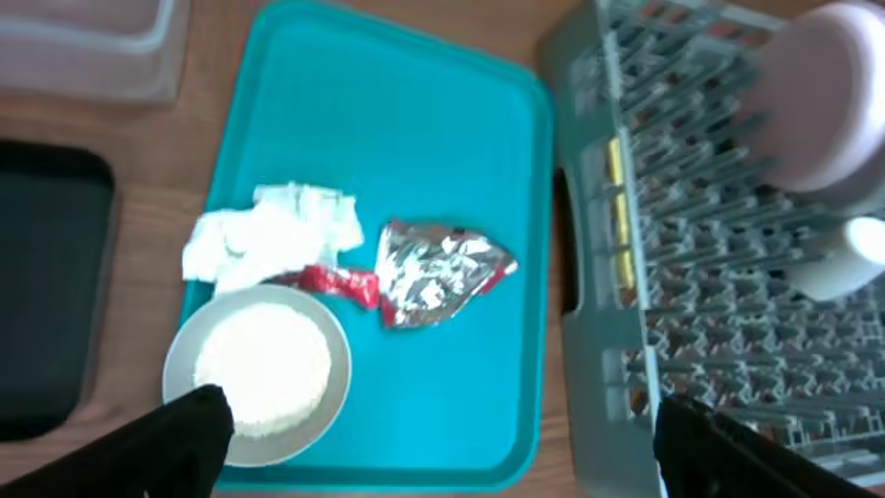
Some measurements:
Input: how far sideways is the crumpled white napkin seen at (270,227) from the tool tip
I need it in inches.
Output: left 5
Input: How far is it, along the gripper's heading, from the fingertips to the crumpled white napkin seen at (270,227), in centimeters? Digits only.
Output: 23
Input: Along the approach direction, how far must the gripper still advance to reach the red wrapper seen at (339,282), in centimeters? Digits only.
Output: 25
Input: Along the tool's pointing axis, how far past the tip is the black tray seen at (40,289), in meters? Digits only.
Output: 0.20
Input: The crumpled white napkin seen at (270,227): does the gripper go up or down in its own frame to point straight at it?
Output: down
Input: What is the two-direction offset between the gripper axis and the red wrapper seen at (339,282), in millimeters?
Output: left 86 / down 115
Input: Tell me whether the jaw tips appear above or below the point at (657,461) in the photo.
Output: Above.
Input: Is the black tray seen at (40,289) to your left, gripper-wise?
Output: Yes.
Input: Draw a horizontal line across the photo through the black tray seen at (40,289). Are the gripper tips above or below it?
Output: Below.
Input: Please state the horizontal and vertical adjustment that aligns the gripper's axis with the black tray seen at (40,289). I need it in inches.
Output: left 11 / down 4
